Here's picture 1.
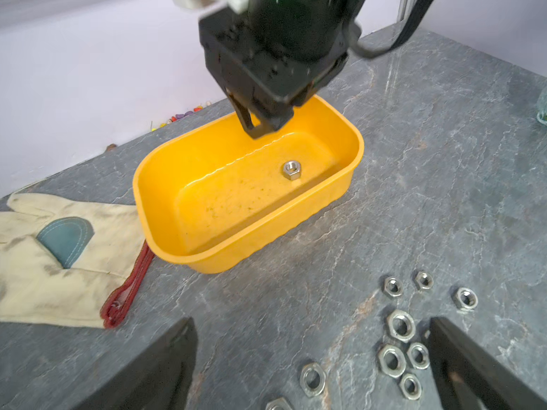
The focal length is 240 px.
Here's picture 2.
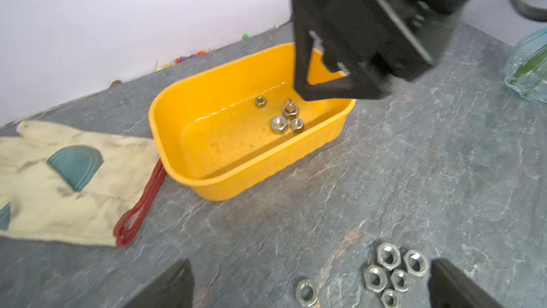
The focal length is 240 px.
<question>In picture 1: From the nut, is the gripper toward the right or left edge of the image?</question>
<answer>left</answer>
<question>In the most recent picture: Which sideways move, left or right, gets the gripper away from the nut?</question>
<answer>left</answer>
